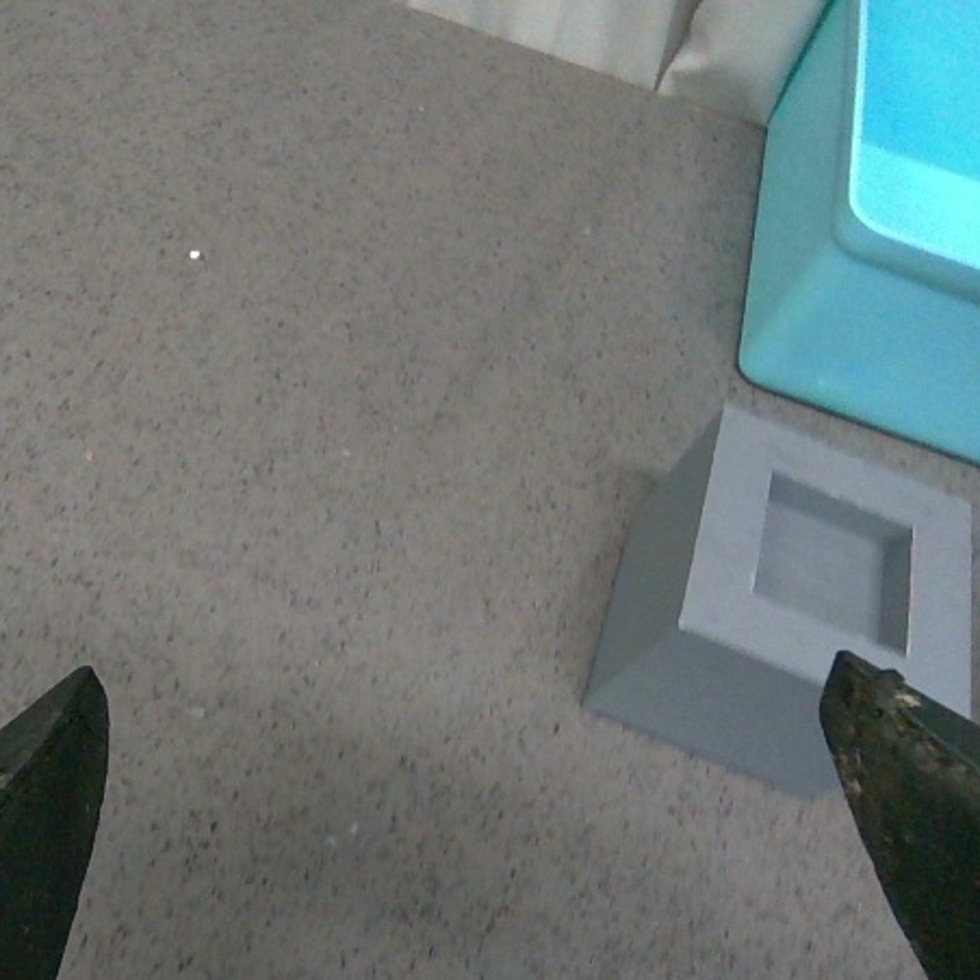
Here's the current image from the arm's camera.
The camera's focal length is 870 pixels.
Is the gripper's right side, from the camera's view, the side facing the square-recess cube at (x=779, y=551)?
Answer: Yes
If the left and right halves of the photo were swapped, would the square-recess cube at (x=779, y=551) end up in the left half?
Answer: Yes
